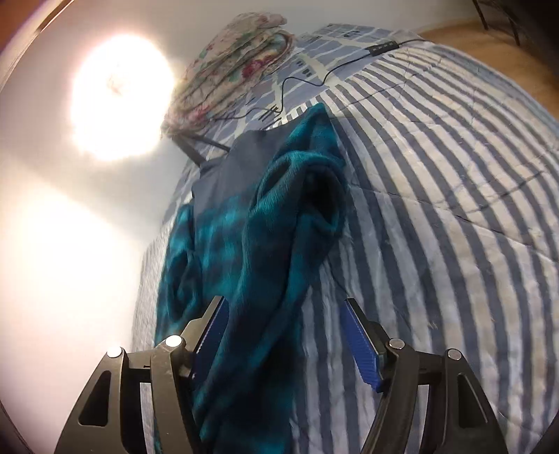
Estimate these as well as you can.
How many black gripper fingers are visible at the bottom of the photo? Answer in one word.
Two
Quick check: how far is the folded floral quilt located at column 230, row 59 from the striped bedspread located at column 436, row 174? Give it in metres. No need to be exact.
0.93 m.
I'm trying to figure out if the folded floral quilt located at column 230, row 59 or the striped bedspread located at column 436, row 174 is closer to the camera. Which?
The striped bedspread.
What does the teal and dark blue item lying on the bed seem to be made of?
Soft woven fabric
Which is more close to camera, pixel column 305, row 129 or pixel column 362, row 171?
Pixel column 362, row 171.
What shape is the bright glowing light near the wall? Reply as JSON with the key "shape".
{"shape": "round"}
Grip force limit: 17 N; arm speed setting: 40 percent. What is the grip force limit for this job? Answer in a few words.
17 N
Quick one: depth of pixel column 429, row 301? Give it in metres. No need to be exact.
0.12 m.
